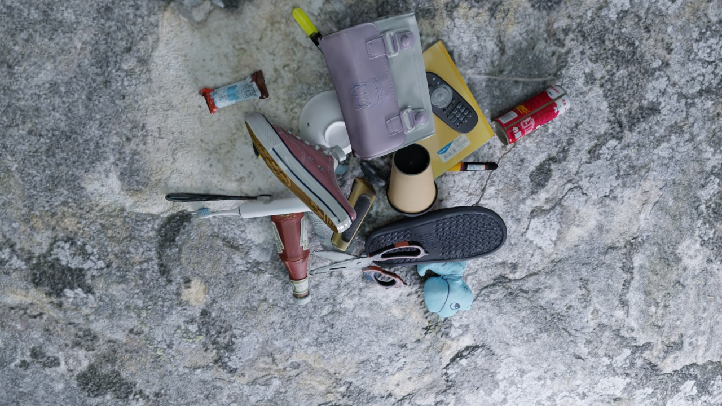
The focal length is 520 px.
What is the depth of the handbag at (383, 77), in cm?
80.2
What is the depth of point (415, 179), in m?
0.84
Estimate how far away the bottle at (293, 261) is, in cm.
95.5
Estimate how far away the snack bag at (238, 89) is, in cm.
81.8
